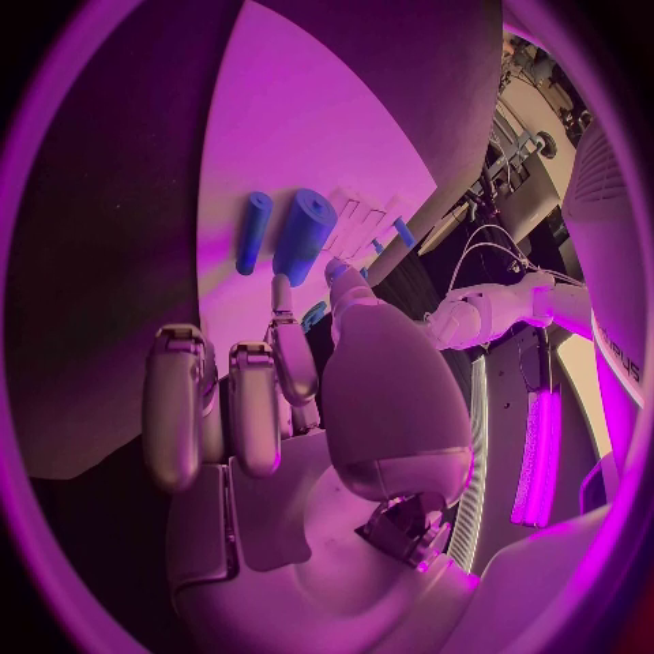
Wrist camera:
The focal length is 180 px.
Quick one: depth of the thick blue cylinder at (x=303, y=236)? 4.5 in
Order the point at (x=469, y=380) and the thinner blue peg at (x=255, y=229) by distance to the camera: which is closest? The thinner blue peg at (x=255, y=229)
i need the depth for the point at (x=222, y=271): 4.9 in
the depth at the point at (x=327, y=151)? 3.9 in
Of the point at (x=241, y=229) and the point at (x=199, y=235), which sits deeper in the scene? The point at (x=241, y=229)
